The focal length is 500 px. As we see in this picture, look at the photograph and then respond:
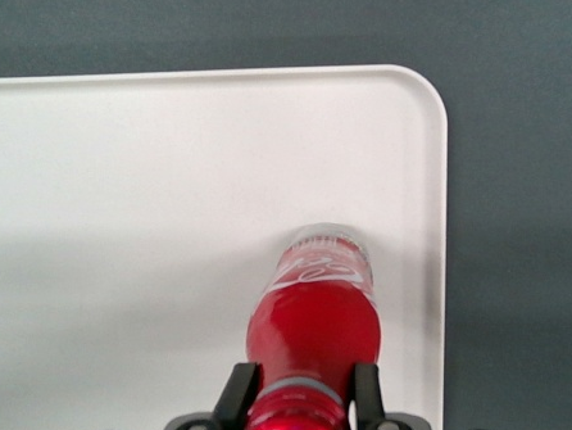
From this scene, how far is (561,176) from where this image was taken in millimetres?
288

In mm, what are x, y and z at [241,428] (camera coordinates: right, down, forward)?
(-11, 53, 123)

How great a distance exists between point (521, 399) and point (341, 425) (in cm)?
25.3

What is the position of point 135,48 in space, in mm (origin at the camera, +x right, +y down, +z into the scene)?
(-89, -99, 302)

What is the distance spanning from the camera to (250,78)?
297 millimetres

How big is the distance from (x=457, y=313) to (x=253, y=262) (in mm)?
134

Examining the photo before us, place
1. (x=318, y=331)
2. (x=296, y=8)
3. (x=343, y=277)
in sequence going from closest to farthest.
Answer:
(x=318, y=331) → (x=343, y=277) → (x=296, y=8)

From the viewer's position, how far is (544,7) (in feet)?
0.900

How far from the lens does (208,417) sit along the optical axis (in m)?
0.118

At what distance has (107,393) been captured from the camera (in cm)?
33.8

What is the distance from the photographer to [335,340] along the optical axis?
0.501 ft

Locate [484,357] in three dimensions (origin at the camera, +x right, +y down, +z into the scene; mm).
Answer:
(129, 93, 310)

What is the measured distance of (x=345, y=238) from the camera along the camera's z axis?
280 mm

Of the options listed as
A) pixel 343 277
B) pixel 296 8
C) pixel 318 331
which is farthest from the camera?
pixel 296 8

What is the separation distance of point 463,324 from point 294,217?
5.07 inches

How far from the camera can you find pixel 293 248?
0.255 m

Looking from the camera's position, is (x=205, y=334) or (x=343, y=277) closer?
(x=343, y=277)

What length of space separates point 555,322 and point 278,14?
0.257m

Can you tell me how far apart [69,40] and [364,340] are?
10.04 inches

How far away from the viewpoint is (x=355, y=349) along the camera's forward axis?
0.155 metres

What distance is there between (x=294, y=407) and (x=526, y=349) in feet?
0.813

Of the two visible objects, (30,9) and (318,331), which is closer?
(318,331)

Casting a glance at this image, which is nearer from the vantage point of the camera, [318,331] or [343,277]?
[318,331]
